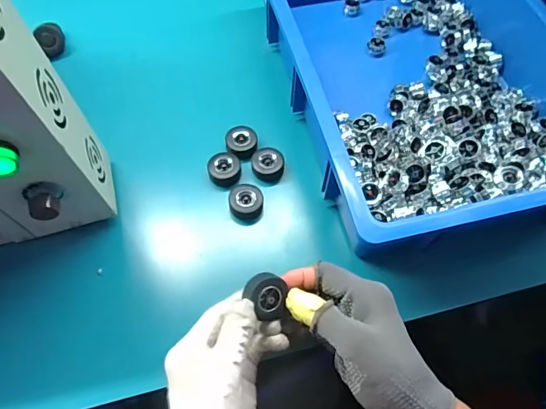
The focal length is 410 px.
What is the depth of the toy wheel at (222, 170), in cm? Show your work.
Edges: (224, 152), (224, 187)
Actual size ≈ 4.1 cm
Size in pixels = 187 − 152 = 35 px
Distance = focal length × actual size ÷ size in pixels = 410 × 4.1 ÷ 35 = 48.0 cm
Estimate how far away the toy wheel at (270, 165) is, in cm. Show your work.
Edges: (267, 147), (268, 183)
Actual size ≈ 4.2 cm
Size in pixels = √((268 − 267)² + (183 − 147)²) = 36 px
Distance = focal length × actual size ÷ size in pixels = 410 × 4.2 ÷ 36 = 47.8 cm
